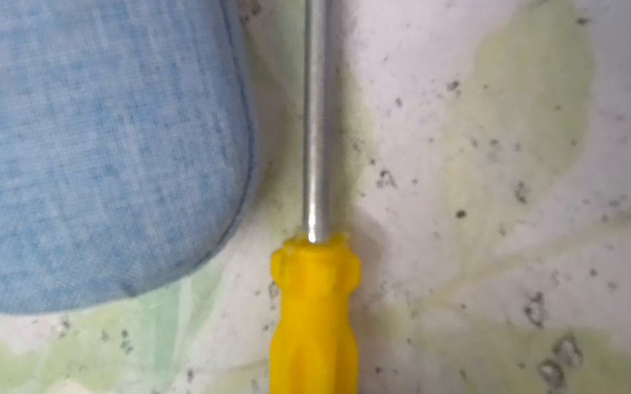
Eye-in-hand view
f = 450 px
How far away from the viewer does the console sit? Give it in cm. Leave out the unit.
Not visible
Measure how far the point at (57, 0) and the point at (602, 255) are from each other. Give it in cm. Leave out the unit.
10.2
